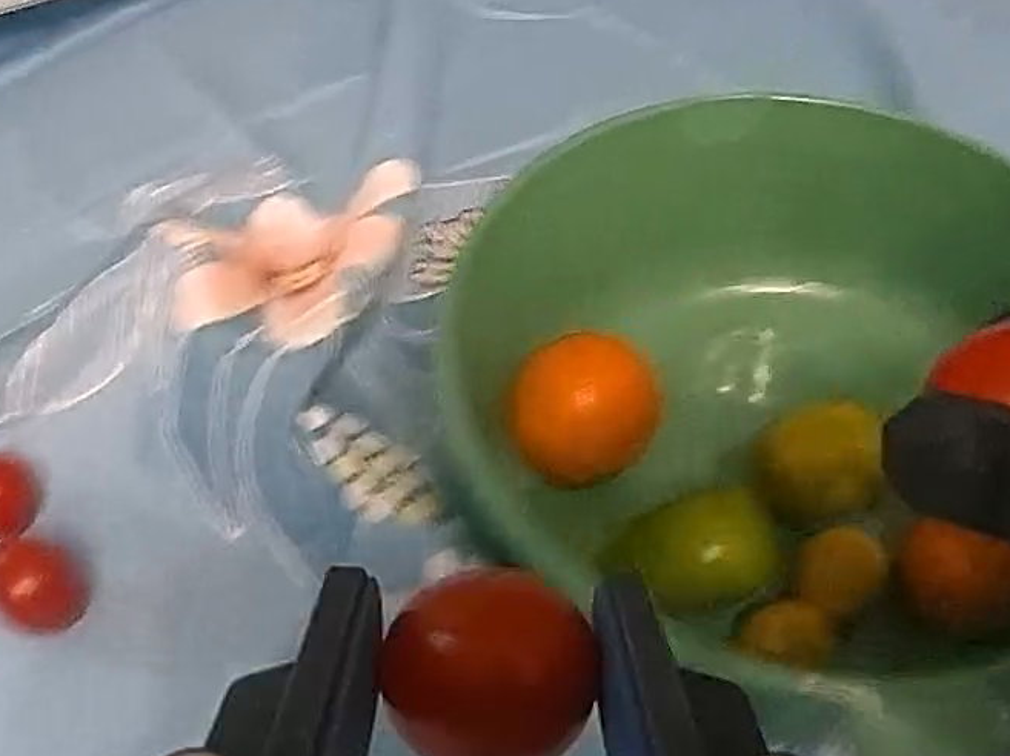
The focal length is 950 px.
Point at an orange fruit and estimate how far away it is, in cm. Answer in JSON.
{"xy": [586, 407], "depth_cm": 26.6}
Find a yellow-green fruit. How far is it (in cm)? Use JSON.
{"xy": [820, 458], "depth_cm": 25.6}
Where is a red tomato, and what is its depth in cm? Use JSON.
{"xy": [486, 670], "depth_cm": 10.7}
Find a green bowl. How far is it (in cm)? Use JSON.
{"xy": [803, 159], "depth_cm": 30.2}
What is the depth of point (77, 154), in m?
0.419
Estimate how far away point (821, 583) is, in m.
0.243
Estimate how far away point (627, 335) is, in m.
0.308
